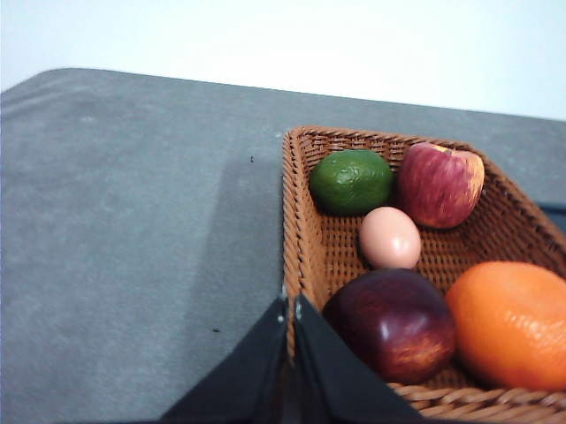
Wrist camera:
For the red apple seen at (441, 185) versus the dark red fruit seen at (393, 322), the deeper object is the red apple.
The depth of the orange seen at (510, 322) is 20.5 cm.
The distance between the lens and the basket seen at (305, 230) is 25.2 cm.
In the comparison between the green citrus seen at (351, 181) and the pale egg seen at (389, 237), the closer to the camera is the pale egg.
